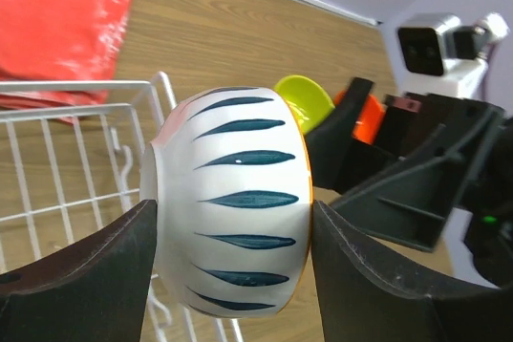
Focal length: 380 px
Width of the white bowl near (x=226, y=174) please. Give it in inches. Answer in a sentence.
The width across the white bowl near (x=226, y=174) works out to 2.2 inches.
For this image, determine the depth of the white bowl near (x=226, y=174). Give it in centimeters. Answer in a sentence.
The camera is separated from the white bowl near (x=226, y=174) by 13.2 centimeters.
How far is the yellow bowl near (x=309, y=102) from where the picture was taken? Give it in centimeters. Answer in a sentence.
Along the camera's viewing axis, the yellow bowl near (x=309, y=102) is 55.4 centimeters out.
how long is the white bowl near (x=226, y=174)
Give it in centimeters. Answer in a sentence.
The maximum extent of the white bowl near (x=226, y=174) is roughly 9.3 centimeters.
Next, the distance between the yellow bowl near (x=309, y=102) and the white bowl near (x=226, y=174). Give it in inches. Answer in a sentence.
The vector from the yellow bowl near (x=309, y=102) to the white bowl near (x=226, y=174) has a length of 17.4 inches.
